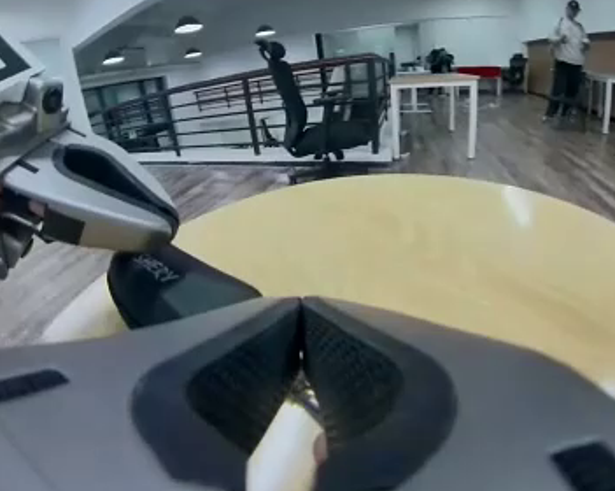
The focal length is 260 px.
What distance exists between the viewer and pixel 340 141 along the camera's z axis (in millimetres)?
1700

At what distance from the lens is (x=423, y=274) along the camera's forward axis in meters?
0.23

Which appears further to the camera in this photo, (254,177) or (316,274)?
(254,177)

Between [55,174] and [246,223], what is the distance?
0.766 ft

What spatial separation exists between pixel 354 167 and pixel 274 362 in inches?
91.70

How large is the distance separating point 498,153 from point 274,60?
7.734 ft

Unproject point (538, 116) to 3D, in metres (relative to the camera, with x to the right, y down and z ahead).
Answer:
(3.812, -1.785, 3.137)

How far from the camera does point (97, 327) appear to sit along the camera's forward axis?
20.1 centimetres

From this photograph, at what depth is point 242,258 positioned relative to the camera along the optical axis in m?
0.28

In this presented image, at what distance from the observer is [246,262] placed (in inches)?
10.87

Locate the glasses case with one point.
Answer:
[169,281]

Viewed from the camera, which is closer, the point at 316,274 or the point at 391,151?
the point at 316,274

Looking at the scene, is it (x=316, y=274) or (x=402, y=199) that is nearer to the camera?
(x=316, y=274)

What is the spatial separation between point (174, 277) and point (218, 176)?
2.68m

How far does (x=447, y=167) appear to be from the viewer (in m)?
2.15

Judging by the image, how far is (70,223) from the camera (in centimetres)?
11.7

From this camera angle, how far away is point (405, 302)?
0.702 ft

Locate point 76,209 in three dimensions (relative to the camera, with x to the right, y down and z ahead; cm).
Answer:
(-12.3, -1.1, 11.4)
